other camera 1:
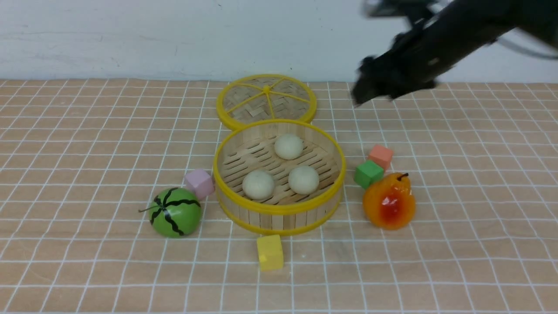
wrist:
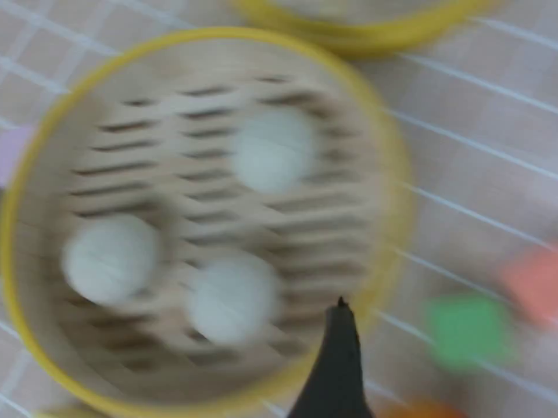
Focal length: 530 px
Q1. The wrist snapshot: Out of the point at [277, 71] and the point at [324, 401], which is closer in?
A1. point at [324, 401]

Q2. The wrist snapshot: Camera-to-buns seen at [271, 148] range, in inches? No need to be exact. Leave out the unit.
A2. 12

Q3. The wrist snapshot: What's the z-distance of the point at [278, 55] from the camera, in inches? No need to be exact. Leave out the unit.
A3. 12

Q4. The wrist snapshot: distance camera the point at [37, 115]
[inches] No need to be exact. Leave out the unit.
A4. 15

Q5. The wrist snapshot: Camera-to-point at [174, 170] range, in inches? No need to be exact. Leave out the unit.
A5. 14

